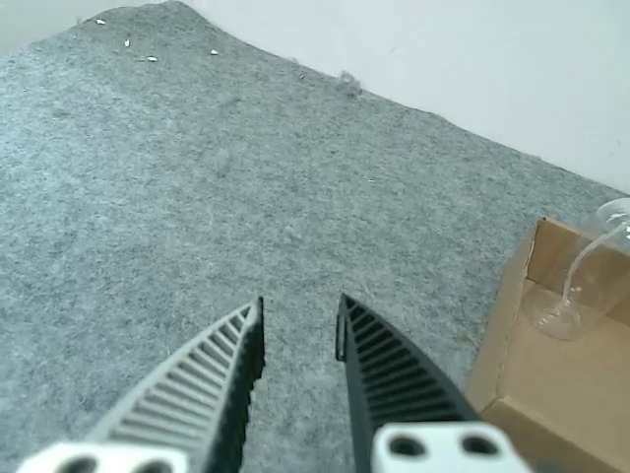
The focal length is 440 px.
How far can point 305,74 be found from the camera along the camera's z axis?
52.3 centimetres

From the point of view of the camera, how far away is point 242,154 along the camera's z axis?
15.60 inches

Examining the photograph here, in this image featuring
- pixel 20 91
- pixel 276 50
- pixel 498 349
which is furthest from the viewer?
pixel 276 50

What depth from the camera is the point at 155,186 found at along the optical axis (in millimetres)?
353

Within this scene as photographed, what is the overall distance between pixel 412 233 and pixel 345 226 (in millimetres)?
58

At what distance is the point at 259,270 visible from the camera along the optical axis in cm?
31.6

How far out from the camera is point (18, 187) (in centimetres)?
33.1

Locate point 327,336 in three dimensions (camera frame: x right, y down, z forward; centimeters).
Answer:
(0.9, 6.4, 29.4)

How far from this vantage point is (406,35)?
48.8cm

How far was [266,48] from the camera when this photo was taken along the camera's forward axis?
0.576 metres

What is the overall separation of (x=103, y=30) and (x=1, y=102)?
17.1 cm

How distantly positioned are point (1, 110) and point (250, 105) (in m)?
0.221

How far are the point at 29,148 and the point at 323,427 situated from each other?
1.042 feet

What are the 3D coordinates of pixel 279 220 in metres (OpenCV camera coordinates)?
(-0.027, -0.016, 0.350)

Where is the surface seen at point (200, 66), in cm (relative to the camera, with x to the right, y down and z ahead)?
(-12.7, -19.5, 50.0)

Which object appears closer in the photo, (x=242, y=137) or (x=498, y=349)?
(x=498, y=349)

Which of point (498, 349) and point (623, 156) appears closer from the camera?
point (498, 349)

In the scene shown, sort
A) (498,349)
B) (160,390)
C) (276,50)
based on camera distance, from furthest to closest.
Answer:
(276,50) > (498,349) > (160,390)

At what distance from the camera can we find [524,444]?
0.769 feet

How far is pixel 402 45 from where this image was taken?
496 mm

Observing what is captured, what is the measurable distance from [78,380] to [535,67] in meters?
0.479

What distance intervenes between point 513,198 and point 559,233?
0.111 metres
